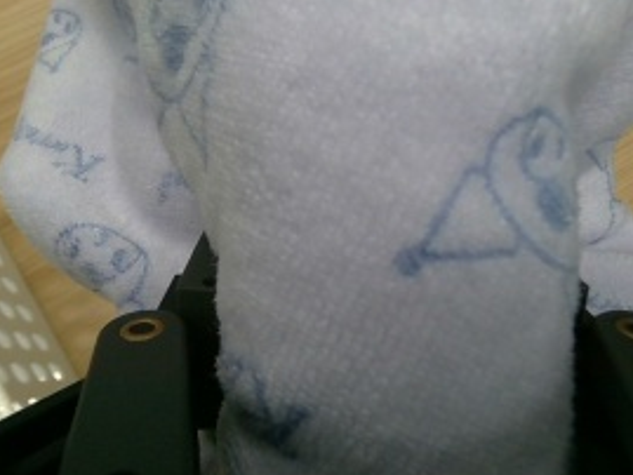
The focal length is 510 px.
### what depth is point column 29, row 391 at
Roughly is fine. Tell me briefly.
173 mm, roughly.

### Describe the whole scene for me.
A white fuzzy cloth with blue line-drawn cartoon faces and some lettering fills most of the view, bunched up between black gripper parts at the bottom. Behind it is a light wood-look surface, with part of a pale perforated object at the lower left.

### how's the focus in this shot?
Soft and a bit blurry throughout.

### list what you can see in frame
A white cloth with blue cartoon print, black gripper parts with brass-coloured rings, a light wood-look surface and a pale perforated object.

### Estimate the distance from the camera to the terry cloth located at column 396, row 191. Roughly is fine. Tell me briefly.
About 61 mm.

